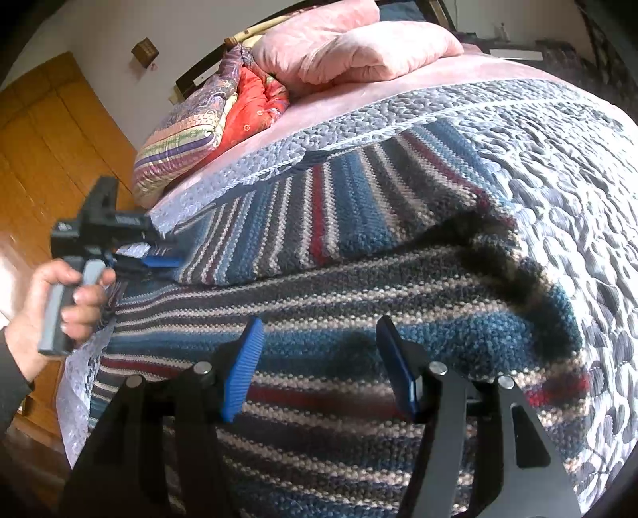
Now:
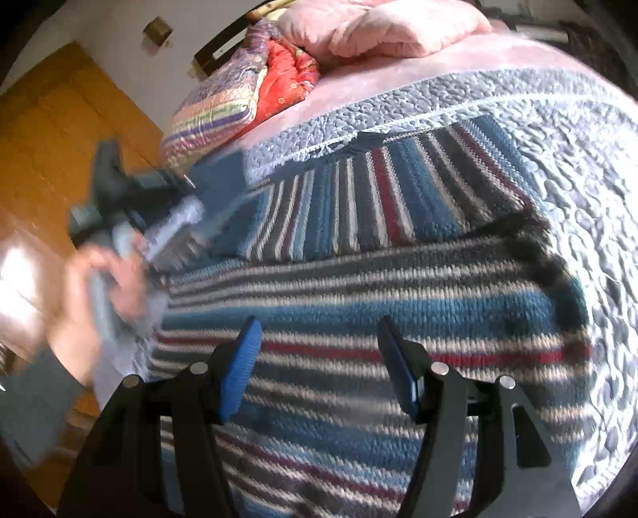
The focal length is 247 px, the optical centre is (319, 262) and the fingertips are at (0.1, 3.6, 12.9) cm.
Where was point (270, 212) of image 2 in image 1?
[208, 235]
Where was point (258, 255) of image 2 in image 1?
[188, 280]
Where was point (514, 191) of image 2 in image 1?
[465, 185]
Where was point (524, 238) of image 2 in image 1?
[482, 244]
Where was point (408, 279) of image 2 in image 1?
[329, 306]
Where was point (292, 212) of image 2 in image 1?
[225, 235]
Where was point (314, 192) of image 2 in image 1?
[250, 213]
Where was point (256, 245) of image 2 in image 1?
[188, 269]
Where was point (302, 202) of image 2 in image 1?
[237, 224]
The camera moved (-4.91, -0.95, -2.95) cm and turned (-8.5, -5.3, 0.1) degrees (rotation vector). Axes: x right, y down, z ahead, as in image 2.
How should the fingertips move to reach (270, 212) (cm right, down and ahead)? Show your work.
Match in image 1: (208, 235)
Lens distortion: too large to triangulate
Estimated depth ~ 32.7 cm
Right of the camera ~ -6.7 cm
Down from the camera ~ -6.9 cm
From the fingertips = (right, down, depth) - fingertips = (-6.7, -6.9, 32.7) - (0.1, 3.6, 12.9) = (-6.8, -10.5, 19.8) cm
Between the fingers? no
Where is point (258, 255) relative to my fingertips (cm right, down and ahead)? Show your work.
Match in image 1: (188, 280)
Lens distortion: too large to triangulate
Estimated depth ~ 28.7 cm
Right of the camera ~ -7.3 cm
Down from the camera ~ -0.9 cm
From the fingertips = (right, down, depth) - fingertips = (-7.3, -0.9, 28.7) - (0.1, 3.6, 12.9) = (-7.4, -4.5, 15.8) cm
Between the fingers? no
